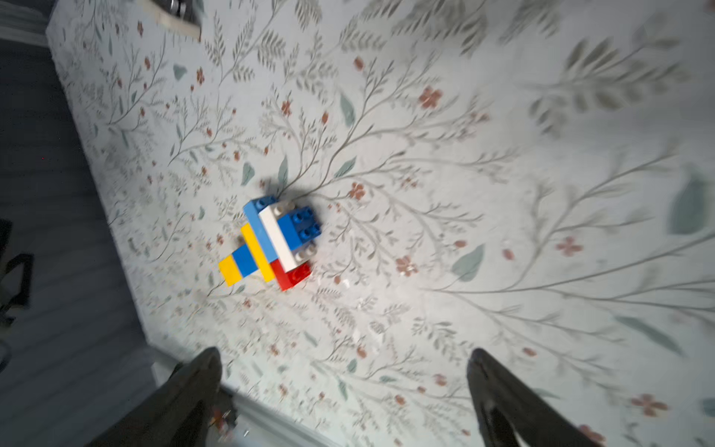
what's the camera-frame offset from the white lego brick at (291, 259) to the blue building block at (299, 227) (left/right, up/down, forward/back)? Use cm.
0.8 centimetres right; 3.0 centimetres up; 0.1 centimetres back.
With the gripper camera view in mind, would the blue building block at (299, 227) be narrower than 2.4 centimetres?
No.
